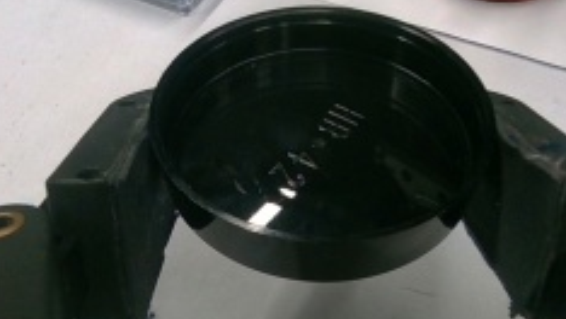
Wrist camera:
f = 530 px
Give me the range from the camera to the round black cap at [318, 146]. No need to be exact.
3 inches.
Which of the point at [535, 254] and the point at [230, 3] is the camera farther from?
The point at [230, 3].
